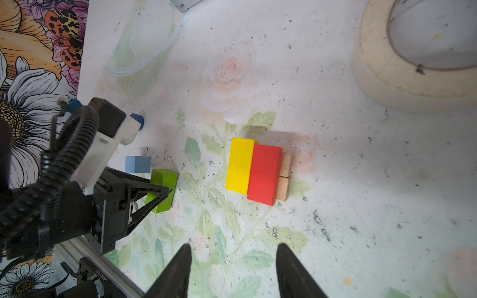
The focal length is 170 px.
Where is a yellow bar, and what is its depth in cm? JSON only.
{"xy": [239, 165], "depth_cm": 19.8}
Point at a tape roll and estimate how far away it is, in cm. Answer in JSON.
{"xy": [413, 65], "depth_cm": 12.6}
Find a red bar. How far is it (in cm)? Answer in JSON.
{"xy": [265, 174], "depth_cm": 18.3}
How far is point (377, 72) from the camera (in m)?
0.14
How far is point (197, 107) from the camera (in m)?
0.27
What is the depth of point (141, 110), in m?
0.34
